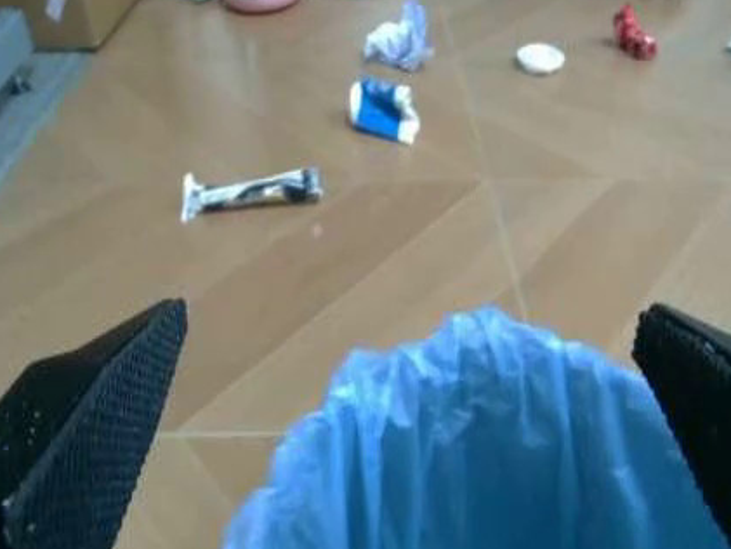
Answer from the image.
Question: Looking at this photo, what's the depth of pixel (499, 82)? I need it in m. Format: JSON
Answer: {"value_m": 1.140}

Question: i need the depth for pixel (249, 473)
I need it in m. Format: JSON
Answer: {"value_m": 0.553}

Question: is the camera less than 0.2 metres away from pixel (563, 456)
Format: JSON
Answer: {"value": false}

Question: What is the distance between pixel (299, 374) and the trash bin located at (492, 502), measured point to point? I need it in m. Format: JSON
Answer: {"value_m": 0.330}

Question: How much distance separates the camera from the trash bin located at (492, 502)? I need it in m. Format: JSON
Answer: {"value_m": 0.345}

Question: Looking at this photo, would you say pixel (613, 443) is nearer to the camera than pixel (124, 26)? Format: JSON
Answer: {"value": true}

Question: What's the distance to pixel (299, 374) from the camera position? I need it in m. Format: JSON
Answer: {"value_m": 0.637}

